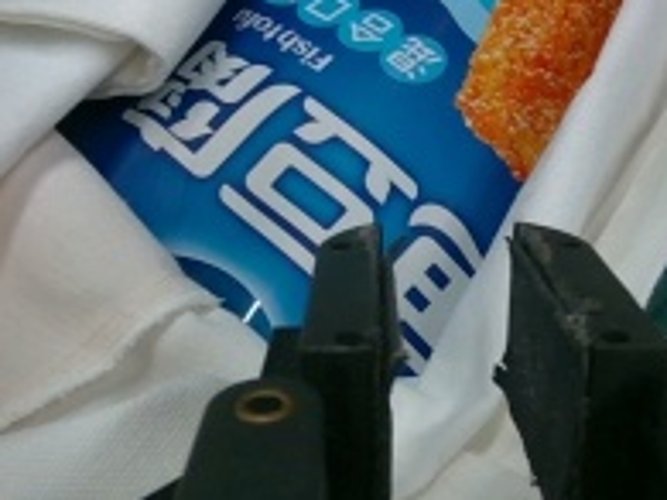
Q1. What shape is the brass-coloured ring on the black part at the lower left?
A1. Round, looking oval from this angle

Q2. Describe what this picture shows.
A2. A black gripper is in front of a blue food packet labelled "Fish tofu" that is partly covered by white cloth.

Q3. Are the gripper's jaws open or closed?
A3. Open

Q4. Camera distance of the packet near (419, 80)?
A4. 19.0 centimeters.

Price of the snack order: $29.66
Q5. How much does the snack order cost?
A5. $29.66

